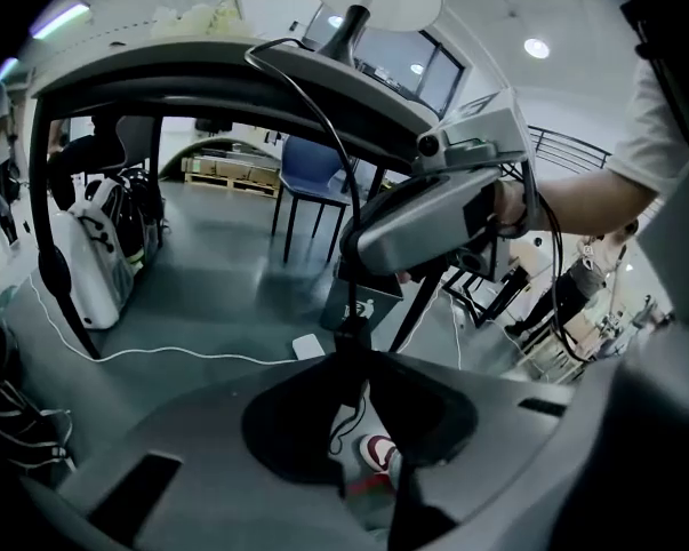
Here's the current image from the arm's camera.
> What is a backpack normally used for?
It is used for carrying belongings on your back.
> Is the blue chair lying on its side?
No, it's upright.
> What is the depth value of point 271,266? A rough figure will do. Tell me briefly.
Estimated at 93 centimetres.
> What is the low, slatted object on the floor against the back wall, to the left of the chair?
It is a wooden pallet.
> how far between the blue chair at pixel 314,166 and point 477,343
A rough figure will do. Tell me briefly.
I get 171 centimetres.
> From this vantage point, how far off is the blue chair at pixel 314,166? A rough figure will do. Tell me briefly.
It's roughly 106 centimetres from the lens.
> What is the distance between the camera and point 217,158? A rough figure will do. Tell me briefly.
Roughly 149 centimetres.
